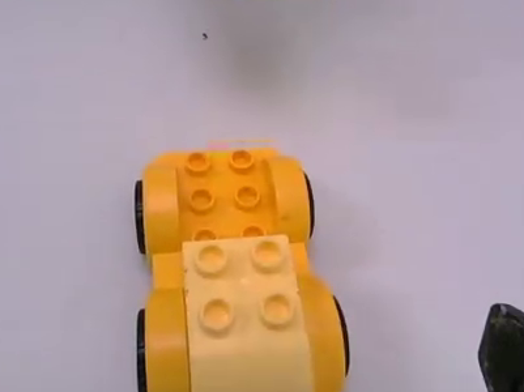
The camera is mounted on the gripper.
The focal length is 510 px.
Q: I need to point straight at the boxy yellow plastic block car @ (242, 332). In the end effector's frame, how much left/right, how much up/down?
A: 0.1 in to the right; 1.1 in down
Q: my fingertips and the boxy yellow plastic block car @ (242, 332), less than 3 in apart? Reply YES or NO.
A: YES
